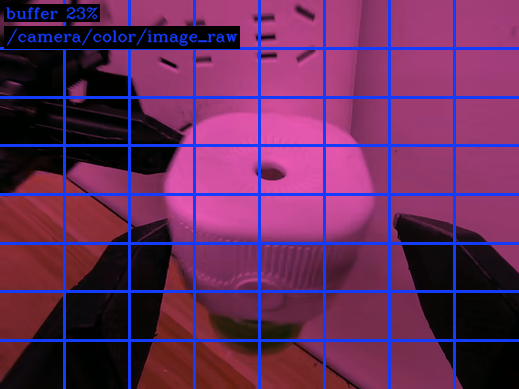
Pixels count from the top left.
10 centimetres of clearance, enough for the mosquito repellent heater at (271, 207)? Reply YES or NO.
YES

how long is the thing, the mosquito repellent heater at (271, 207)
7.9 centimetres

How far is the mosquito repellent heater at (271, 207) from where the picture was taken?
7.6 centimetres

